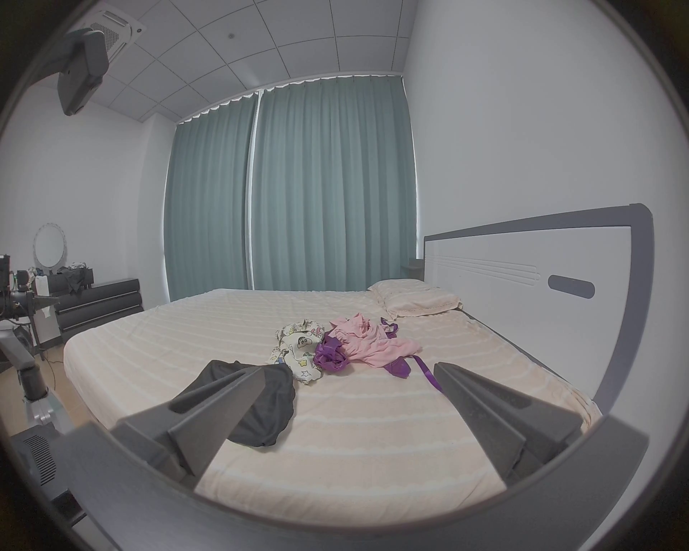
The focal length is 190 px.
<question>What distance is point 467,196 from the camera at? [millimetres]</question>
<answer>825 mm</answer>
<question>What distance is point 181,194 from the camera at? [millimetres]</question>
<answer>1868 mm</answer>
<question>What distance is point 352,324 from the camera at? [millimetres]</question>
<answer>679 mm</answer>
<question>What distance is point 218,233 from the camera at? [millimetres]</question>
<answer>1916 mm</answer>
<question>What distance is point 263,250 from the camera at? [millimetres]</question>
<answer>1904 mm</answer>
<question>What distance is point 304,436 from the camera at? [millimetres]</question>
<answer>288 mm</answer>
